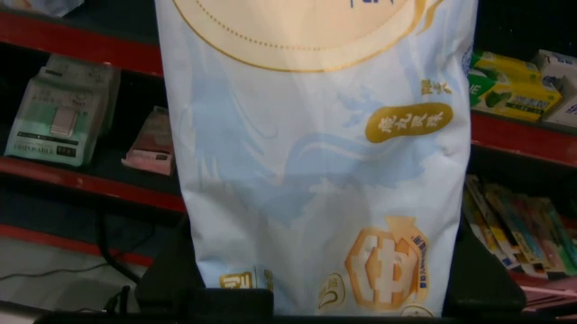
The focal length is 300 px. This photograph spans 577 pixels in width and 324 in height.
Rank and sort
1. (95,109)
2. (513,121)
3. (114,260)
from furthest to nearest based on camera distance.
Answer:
(114,260) → (95,109) → (513,121)

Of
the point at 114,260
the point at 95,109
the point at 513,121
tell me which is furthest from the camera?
the point at 114,260

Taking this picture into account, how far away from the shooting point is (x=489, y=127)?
15.09 inches

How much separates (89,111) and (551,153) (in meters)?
0.918

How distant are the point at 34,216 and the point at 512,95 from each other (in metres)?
1.369

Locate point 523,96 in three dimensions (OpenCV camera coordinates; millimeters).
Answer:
(293, -82, 366)

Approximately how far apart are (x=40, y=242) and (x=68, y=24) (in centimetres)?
101.6

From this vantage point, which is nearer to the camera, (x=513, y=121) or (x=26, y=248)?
(x=513, y=121)

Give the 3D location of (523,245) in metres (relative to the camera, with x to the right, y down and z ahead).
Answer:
(0.548, 0.194, 0.686)

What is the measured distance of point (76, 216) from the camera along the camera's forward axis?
103.1 centimetres

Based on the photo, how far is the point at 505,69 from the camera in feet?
1.269

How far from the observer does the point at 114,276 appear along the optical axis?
3.352 ft

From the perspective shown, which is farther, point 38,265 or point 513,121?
point 38,265

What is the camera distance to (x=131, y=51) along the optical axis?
0.384 metres

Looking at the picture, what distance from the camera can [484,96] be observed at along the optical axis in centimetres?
37.0

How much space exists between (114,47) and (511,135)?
0.534 m

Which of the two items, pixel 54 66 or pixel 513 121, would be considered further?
pixel 54 66

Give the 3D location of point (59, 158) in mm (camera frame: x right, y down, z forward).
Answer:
(-551, -8, 703)

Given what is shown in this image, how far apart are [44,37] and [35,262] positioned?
1008 millimetres

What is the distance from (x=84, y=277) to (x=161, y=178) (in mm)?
611

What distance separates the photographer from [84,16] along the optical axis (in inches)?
15.95

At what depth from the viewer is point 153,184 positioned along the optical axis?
71.3 centimetres

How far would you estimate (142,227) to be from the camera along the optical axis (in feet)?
3.382
